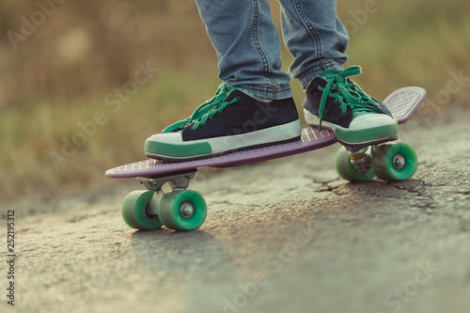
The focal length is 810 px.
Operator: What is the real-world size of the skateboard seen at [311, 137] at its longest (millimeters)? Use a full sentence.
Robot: Measured end to end, the skateboard seen at [311, 137] is approximately 507 mm.
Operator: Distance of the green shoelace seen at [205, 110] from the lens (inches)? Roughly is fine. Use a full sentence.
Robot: Along the camera's viewing axis, the green shoelace seen at [205, 110] is 53 in out.
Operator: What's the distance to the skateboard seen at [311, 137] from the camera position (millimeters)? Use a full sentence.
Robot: The camera is separated from the skateboard seen at [311, 137] by 1383 mm.
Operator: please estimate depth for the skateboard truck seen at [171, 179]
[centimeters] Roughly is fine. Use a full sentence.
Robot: The z-distance from the camera to the skateboard truck seen at [171, 179] is 129 cm.
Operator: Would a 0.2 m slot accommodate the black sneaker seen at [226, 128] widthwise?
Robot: Yes
